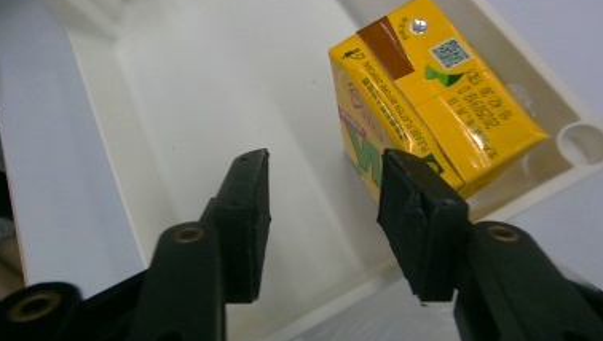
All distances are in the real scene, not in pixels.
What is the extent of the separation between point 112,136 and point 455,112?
0.211 meters

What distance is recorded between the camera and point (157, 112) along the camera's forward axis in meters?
0.254

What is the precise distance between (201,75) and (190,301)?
0.228 m

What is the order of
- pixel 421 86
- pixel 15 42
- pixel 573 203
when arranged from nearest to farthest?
pixel 421 86 < pixel 573 203 < pixel 15 42

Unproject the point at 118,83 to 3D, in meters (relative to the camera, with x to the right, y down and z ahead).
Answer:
(-0.138, -0.066, 0.261)

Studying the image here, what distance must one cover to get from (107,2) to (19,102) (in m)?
0.112

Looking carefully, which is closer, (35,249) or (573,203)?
(573,203)

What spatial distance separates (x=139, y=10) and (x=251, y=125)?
0.150 m

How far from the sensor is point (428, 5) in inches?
4.87

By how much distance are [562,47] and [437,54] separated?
0.154 meters

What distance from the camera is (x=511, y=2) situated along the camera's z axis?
8.99 inches

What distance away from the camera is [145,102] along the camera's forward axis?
0.258 m

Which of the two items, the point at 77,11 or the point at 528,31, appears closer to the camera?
the point at 528,31

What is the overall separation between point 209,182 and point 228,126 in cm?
4.1

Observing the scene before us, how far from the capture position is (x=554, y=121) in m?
0.132

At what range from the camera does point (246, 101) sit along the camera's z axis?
24.2 centimetres

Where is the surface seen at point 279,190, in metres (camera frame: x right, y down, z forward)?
(-0.013, 0.012, 0.218)

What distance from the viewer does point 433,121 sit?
11.2 cm

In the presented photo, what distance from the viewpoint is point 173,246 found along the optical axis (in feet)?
0.221

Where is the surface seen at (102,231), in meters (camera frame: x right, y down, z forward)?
(-0.136, 0.042, 0.238)

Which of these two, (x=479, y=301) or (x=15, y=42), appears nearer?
(x=479, y=301)

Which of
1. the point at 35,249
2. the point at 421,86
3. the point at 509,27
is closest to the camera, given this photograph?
the point at 421,86

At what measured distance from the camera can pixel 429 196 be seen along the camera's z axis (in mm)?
75
